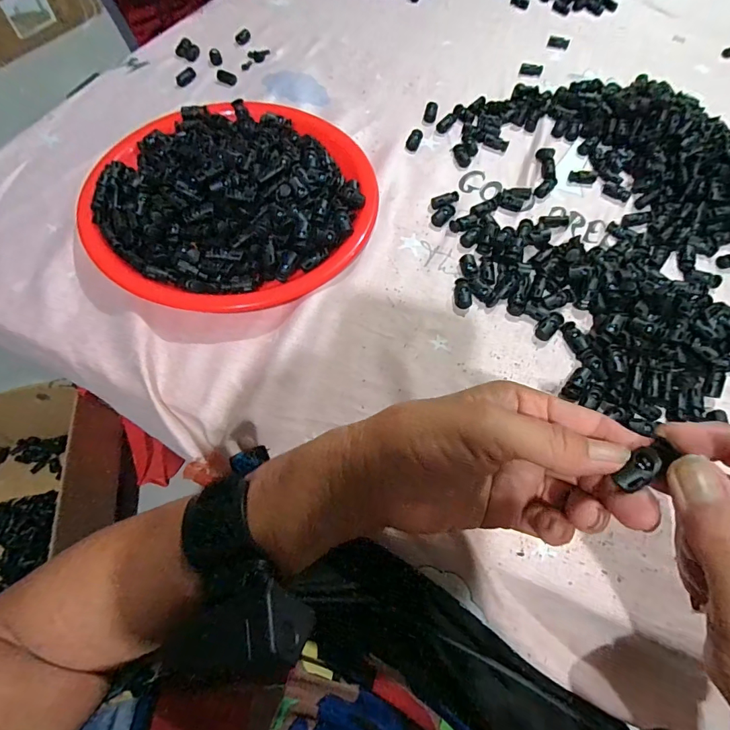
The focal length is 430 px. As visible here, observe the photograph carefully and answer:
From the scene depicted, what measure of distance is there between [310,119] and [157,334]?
0.901 ft

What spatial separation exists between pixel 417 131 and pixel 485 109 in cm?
9.0

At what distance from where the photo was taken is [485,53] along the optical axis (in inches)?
21.36

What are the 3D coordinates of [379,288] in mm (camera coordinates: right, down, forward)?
(13, -67, 372)

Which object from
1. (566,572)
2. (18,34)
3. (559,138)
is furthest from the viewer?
(18,34)

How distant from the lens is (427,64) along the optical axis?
53.2 centimetres

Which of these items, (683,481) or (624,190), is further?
(624,190)

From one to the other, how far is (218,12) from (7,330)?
501mm

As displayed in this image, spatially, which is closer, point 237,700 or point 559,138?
point 237,700

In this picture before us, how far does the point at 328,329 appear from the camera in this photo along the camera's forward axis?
0.346 metres

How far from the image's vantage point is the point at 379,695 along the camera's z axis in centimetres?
22.8

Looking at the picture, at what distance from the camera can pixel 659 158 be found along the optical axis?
43.4 centimetres

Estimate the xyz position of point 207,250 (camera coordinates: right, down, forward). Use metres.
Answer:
(-0.132, -0.096, 0.355)

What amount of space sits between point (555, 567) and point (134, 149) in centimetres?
48.9

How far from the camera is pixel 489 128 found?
47.0 centimetres

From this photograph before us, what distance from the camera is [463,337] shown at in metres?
0.354

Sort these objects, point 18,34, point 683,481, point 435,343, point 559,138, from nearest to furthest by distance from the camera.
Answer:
point 683,481 < point 435,343 < point 559,138 < point 18,34

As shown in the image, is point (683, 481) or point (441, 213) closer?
point (683, 481)

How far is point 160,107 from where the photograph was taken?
1.544 ft

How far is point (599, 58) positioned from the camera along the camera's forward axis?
0.548 metres

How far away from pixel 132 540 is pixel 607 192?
505mm

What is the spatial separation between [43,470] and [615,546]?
0.866 meters

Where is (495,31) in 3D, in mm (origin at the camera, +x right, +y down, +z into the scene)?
(174, -444, 567)
